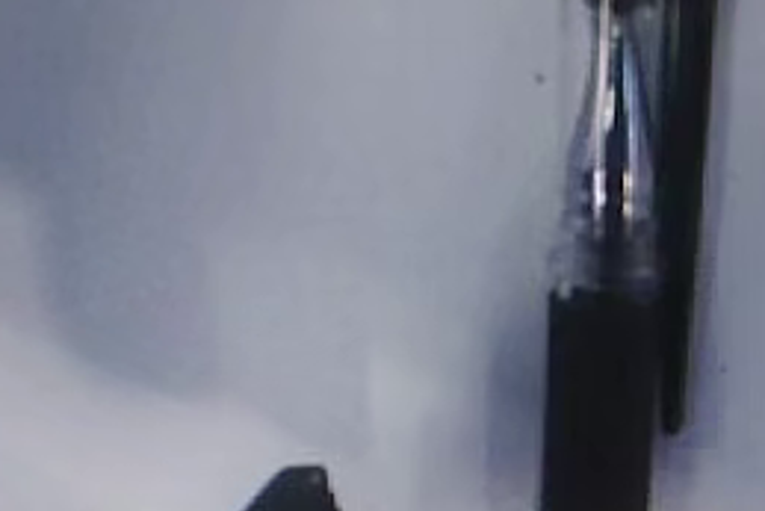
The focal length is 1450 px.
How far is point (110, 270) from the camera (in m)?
0.14
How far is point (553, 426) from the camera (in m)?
0.13
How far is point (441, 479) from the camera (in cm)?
14.2
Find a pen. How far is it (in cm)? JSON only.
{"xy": [604, 376], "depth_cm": 12.9}
